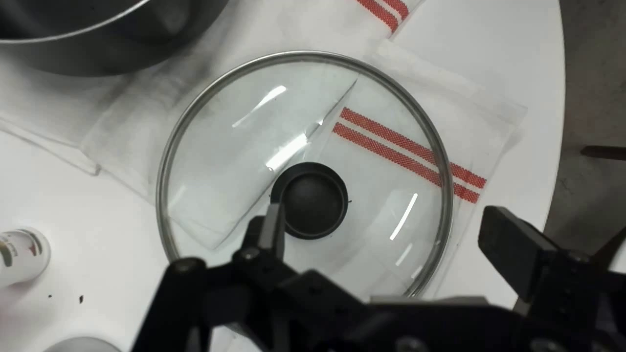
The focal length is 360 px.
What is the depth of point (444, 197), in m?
0.315
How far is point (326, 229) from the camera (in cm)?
27.8
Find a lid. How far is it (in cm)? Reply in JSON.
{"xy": [305, 133], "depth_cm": 31.2}
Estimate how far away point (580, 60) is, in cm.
117.0
